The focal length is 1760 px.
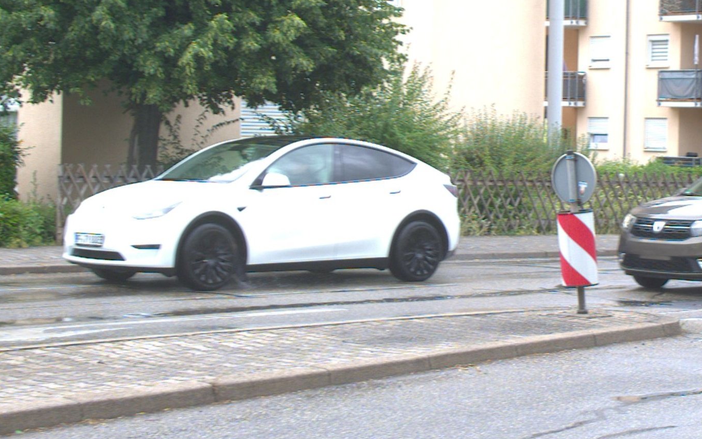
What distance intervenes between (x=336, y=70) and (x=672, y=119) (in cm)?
3459

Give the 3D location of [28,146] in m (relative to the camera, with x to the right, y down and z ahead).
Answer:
(-5.01, -1.12, 27.50)

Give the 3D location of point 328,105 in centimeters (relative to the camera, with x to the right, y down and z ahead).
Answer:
(-34, -168, 2626)

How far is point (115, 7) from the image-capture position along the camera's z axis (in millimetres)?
22970

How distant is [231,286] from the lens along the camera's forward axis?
18.2m

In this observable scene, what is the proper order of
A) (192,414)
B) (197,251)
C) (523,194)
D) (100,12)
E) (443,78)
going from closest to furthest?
(192,414), (197,251), (100,12), (523,194), (443,78)

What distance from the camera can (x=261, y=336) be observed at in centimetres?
1262

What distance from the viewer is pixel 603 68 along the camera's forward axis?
60.1 meters

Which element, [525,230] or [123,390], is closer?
[123,390]

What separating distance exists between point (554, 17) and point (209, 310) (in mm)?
21640

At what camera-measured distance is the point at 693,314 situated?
16616 mm

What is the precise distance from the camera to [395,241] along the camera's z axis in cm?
1946

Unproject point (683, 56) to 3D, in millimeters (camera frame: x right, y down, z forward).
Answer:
(10914, -5294, 57455)

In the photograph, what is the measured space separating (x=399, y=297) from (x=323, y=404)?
7647 millimetres

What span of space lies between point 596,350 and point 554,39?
24.0m

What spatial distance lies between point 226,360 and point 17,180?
1348 centimetres

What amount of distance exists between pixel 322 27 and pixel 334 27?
0.26 meters

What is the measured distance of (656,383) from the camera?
38.3ft

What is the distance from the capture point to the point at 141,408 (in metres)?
9.46

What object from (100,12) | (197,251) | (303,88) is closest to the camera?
(197,251)

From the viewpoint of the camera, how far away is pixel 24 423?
885cm

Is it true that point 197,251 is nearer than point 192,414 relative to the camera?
No

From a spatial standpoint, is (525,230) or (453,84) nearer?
(525,230)
